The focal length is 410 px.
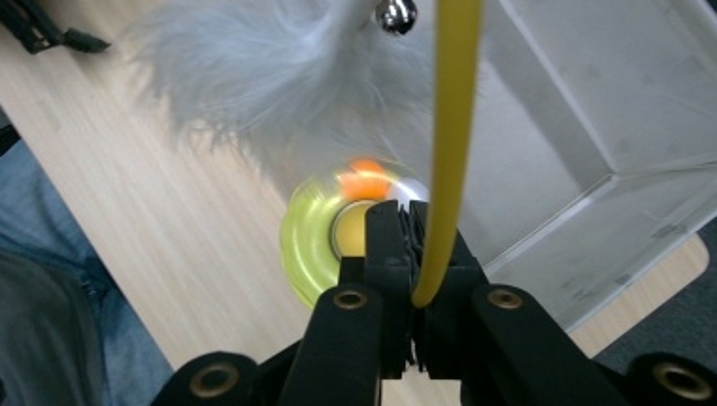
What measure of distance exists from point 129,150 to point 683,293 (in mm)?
1391

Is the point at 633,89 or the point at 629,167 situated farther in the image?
the point at 629,167

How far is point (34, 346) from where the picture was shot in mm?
402

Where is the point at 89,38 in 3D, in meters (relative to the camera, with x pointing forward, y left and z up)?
(0.444, 0.287, 0.175)

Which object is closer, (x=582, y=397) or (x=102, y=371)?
(x=582, y=397)

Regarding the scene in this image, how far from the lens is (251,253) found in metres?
0.459

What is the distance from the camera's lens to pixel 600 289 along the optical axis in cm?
29.4

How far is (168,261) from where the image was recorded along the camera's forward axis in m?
0.453

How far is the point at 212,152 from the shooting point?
1.528 ft

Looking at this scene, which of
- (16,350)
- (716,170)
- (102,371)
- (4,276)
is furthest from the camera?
(102,371)

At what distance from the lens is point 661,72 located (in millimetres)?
376

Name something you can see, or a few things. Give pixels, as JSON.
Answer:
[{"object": "grey feather", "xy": [250, 59]}, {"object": "small bell", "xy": [399, 12]}]

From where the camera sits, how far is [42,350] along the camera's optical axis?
0.407 m

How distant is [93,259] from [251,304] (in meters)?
0.218

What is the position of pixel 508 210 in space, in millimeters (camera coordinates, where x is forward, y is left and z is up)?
(478, -176, -9)

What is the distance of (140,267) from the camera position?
0.451 m

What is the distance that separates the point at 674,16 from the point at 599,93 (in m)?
0.120

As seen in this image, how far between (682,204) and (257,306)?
0.414 metres
